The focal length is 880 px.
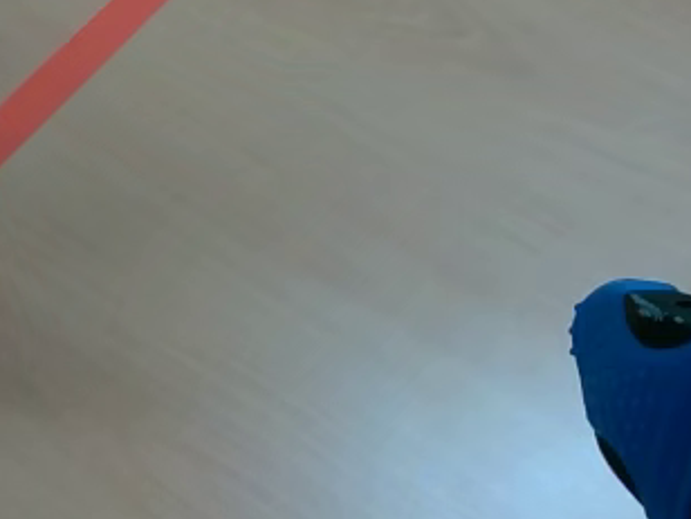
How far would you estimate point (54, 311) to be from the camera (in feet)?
1.036

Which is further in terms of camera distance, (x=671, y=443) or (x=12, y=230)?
(x=12, y=230)

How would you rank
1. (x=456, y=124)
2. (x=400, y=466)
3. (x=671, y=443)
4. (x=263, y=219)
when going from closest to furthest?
(x=671, y=443) → (x=400, y=466) → (x=263, y=219) → (x=456, y=124)

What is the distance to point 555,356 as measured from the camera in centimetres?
34.2

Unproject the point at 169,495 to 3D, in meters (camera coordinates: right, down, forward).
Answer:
(-0.059, 0.079, 0.290)

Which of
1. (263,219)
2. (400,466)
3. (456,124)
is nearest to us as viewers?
(400,466)

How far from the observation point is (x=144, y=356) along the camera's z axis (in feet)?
1.026

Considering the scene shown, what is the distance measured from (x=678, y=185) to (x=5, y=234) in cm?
28.4

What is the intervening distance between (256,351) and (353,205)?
3.02 inches

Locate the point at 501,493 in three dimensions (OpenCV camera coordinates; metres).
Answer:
(0.055, 0.083, 0.311)

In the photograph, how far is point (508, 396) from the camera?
12.97 inches

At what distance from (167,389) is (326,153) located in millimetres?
123

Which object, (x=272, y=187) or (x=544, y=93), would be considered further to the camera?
(x=544, y=93)

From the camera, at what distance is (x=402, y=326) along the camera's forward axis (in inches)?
13.24

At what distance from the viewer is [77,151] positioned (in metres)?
0.351

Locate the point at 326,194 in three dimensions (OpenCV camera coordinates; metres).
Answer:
(-0.008, -0.026, 0.361)

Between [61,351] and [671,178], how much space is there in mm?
268

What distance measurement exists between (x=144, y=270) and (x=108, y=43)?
0.114 m

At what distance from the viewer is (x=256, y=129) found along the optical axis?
37.1 cm

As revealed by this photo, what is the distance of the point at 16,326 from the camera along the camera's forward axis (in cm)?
31.0

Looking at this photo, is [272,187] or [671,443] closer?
[671,443]

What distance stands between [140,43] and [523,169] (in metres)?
0.176

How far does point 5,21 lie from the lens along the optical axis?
0.379 metres
